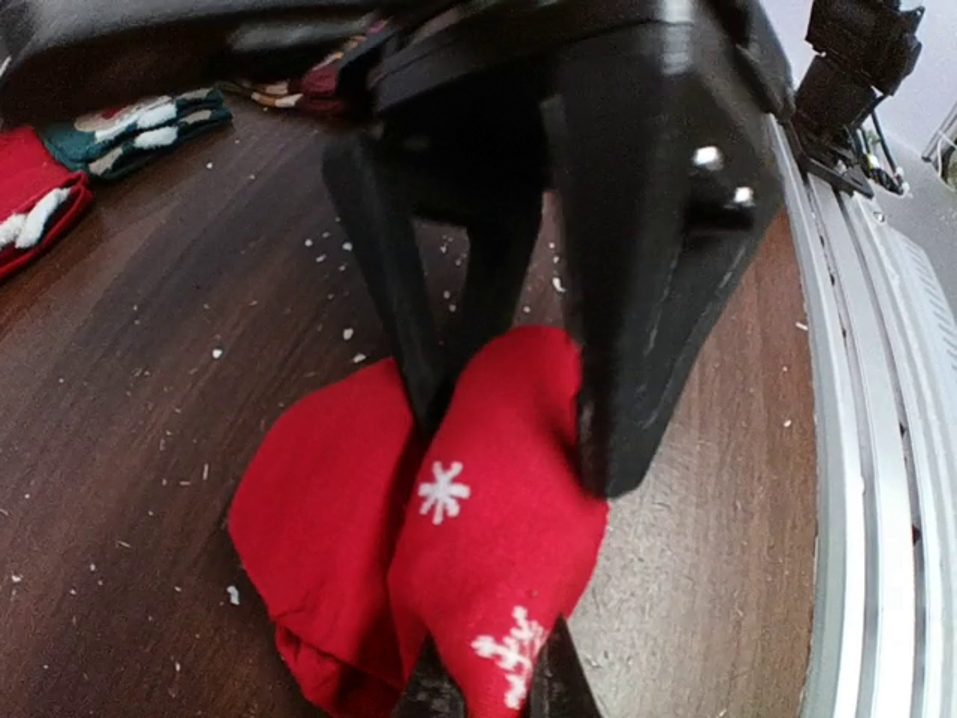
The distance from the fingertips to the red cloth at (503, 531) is 3 centimetres.
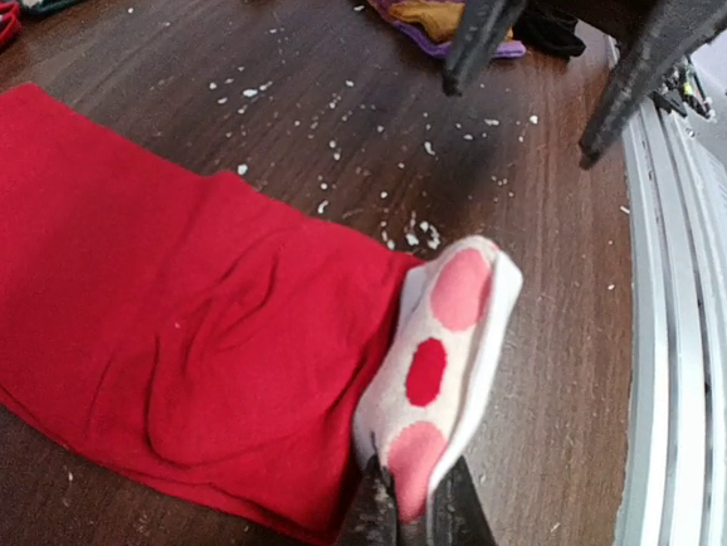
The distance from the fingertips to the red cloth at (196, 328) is 6 centimetres.
